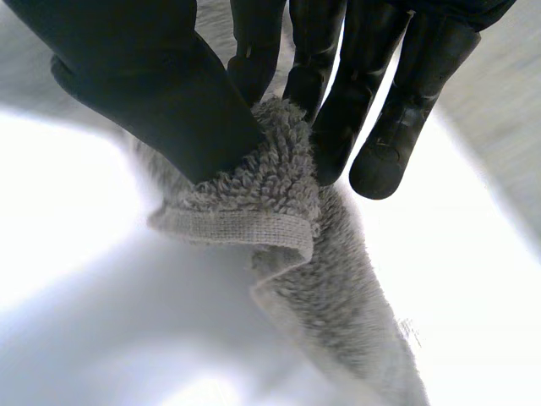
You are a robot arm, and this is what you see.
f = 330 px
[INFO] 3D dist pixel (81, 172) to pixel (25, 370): 20cm
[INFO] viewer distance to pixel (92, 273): 35cm
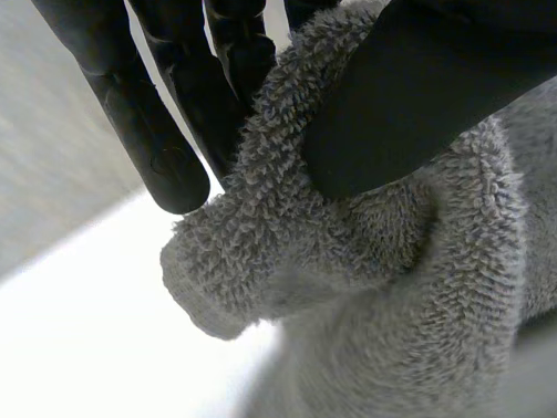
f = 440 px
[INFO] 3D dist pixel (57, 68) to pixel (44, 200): 18cm
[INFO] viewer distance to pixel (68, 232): 64cm
